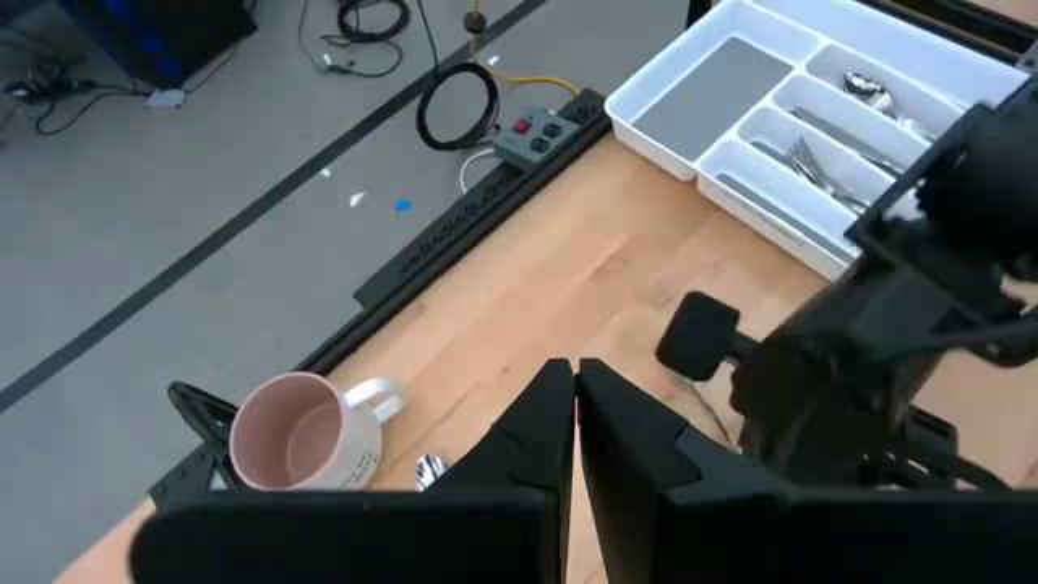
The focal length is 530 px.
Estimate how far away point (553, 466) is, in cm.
6.4
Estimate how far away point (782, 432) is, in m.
0.23
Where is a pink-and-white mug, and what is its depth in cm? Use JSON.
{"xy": [300, 430], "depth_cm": 47.7}
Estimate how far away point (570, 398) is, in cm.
8.8
